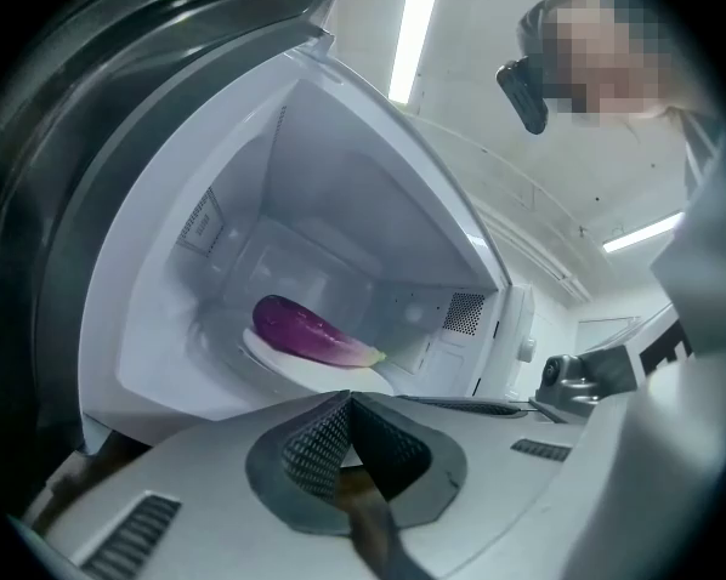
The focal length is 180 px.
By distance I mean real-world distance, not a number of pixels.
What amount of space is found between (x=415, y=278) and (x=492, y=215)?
2444 millimetres

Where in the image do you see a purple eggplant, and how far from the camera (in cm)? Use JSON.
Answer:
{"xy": [308, 329], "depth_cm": 15.7}

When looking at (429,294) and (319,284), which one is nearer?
(429,294)

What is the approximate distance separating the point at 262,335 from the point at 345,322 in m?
0.24

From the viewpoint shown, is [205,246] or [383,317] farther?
[383,317]

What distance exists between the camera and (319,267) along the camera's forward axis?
344 millimetres

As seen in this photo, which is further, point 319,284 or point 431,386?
point 319,284

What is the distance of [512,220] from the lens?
2.02 m

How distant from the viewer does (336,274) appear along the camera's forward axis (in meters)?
0.36

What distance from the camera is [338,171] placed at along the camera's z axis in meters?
0.14

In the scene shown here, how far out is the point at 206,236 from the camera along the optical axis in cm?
16.0

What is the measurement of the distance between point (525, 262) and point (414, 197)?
3381 millimetres

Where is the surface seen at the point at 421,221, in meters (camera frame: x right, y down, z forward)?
(0.053, -0.062, 0.157)

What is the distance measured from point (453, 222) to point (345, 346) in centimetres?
14.9

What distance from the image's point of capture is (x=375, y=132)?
91mm

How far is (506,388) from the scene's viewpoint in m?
0.18

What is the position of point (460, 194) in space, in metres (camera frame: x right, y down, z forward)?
(0.083, -0.081, 0.137)

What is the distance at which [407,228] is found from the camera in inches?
7.16
